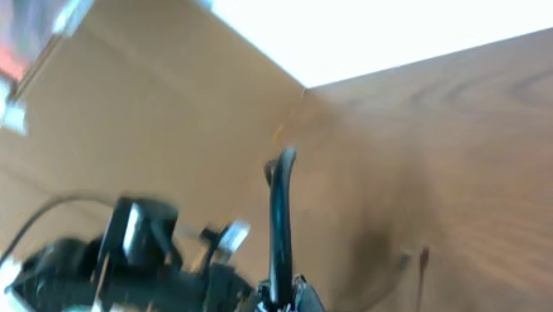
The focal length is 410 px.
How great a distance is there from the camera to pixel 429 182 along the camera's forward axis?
1.864 ft

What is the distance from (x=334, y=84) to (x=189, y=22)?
41.1 centimetres

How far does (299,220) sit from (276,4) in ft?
1.652

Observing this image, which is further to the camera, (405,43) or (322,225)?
(405,43)

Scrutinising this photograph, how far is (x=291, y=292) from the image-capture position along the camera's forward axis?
0.286 ft

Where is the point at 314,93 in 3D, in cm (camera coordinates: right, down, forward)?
(10.4, -17.1, 113.5)

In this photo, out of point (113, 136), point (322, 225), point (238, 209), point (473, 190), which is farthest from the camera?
point (238, 209)

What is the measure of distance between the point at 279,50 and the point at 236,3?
167 mm

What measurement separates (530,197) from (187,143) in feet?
2.759

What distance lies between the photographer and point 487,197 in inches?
18.66

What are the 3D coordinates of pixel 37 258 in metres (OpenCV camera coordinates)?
(-0.258, 0.110, 0.435)

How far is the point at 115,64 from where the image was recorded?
1.023 meters

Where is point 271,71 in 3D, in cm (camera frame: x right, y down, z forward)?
(-1.4, -23.6, 116.8)

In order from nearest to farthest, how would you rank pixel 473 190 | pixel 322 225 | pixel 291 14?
pixel 473 190
pixel 322 225
pixel 291 14

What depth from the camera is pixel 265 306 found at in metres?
0.082

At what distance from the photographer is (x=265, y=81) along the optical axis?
3.816ft

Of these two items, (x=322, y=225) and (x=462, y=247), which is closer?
(x=462, y=247)

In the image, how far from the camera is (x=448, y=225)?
49.7 cm

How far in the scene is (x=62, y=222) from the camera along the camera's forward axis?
100.2 centimetres

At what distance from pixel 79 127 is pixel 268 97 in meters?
0.500

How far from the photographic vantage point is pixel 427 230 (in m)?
0.521

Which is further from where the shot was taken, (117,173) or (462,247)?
(117,173)

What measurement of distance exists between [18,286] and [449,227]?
477 mm
